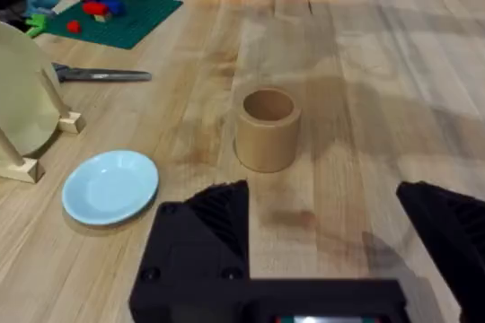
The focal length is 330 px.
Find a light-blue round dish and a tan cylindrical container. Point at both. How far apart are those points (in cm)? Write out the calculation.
Light-blue round dish: pixel (111, 187), depth ≈ 28.5 cm
Tan cylindrical container: pixel (268, 128), depth ≈ 26.5 cm
Offset across the image ≈ 14.4 cm
Depth offset = 28.5 - 26.5 = 2.0 cm
Total distance = √(offset across the image² + depth offset²) = √(14.4² + 2.0²) = 14.5 cm
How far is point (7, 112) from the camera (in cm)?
27.8
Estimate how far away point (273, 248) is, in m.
0.25
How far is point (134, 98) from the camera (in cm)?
37.6
